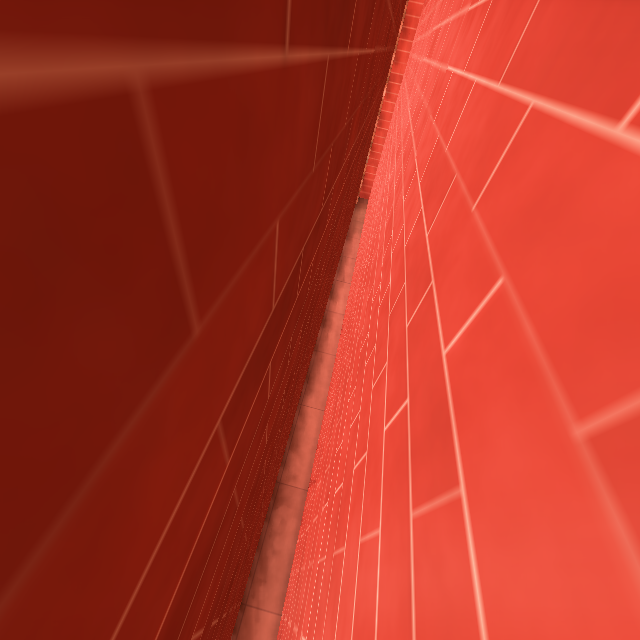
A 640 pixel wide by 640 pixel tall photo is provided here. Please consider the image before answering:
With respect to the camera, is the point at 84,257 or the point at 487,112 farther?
the point at 487,112

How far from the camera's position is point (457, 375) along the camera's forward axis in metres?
0.23

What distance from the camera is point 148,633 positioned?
0.534 ft

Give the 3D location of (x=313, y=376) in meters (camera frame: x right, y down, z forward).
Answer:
(-0.045, 0.387, 1.917)

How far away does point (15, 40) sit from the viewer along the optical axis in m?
0.04

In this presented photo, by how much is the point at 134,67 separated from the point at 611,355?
18.2 centimetres

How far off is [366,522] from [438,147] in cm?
62.2

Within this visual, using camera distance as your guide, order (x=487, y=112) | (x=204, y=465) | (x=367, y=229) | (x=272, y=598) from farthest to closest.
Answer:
(x=367, y=229), (x=272, y=598), (x=487, y=112), (x=204, y=465)

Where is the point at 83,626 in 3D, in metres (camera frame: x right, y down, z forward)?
(-0.082, 0.106, 0.097)

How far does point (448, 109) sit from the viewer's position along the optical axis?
515 mm

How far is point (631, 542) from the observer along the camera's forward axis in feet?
0.30

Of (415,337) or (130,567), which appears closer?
(130,567)

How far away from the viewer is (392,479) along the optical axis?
1.036 ft

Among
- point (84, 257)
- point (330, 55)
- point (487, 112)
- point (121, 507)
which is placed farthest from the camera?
point (487, 112)

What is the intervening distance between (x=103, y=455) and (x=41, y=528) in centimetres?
1.9

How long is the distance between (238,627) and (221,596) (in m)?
0.98

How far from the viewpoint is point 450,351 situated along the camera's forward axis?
25.6 cm

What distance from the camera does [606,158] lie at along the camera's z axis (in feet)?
0.46

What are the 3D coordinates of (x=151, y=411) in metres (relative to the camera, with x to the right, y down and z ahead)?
(-0.063, 0.034, 0.105)

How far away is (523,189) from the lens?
207 mm

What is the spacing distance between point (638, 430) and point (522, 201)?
0.17 meters

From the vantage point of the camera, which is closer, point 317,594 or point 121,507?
point 121,507

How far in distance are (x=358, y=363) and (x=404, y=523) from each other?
22.13 inches
